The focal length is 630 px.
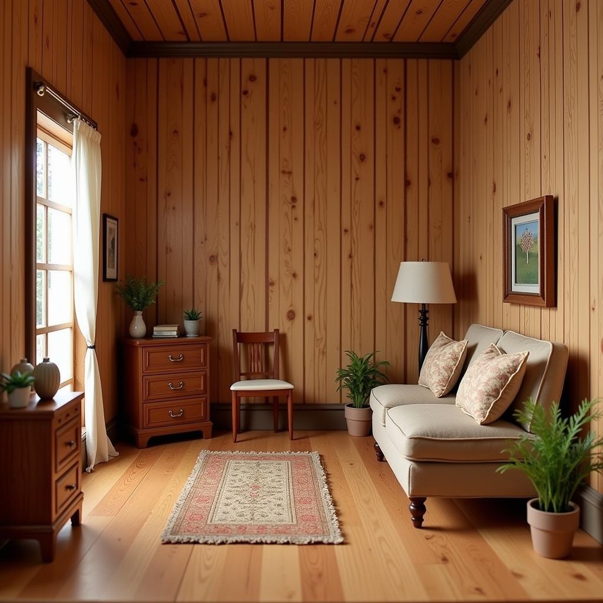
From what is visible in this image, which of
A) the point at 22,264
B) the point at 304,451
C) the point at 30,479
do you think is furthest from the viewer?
the point at 304,451

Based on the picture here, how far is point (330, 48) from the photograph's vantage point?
5008 mm

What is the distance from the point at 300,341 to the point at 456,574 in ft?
9.03

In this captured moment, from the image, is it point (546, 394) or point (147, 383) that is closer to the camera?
point (546, 394)

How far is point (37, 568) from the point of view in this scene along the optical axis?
259cm

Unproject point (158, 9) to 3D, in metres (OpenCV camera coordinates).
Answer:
(-1.00, -2.03, 4.38)

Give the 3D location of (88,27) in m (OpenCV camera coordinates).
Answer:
(-1.39, -1.79, 4.11)

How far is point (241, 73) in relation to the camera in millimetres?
5070

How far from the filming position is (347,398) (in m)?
5.13

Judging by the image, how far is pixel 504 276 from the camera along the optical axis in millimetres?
4094

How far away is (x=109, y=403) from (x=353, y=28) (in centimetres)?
332

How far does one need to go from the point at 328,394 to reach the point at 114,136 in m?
2.61

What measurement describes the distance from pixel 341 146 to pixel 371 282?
1135mm

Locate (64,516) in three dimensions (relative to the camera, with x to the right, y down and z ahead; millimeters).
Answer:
(-1057, 960, 2803)

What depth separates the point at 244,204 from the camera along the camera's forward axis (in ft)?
16.7

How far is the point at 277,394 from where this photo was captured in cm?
471

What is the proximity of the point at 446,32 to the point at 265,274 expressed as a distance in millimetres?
2332

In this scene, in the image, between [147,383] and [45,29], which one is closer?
[45,29]

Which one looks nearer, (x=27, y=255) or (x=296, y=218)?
(x=27, y=255)

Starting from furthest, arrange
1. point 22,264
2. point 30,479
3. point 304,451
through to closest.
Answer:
point 304,451 > point 22,264 > point 30,479

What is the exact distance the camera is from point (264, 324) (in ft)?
16.8

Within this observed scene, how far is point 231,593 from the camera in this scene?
7.88 feet

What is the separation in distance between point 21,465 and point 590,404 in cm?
249
